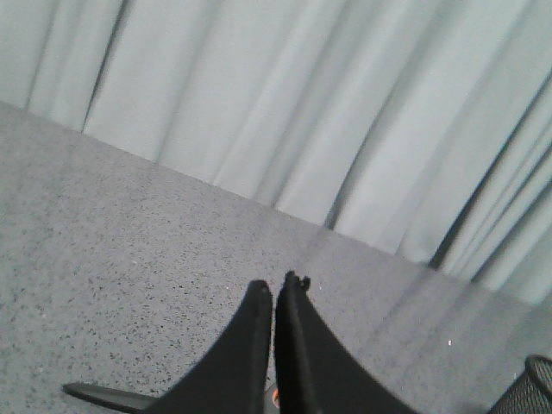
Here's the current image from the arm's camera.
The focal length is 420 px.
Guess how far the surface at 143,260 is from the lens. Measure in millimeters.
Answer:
399 mm.
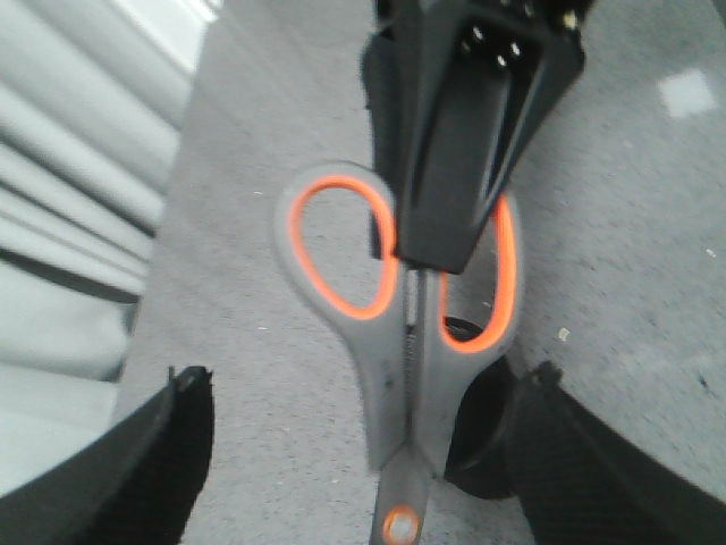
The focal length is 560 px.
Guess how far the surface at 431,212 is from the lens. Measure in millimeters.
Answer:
151 mm.
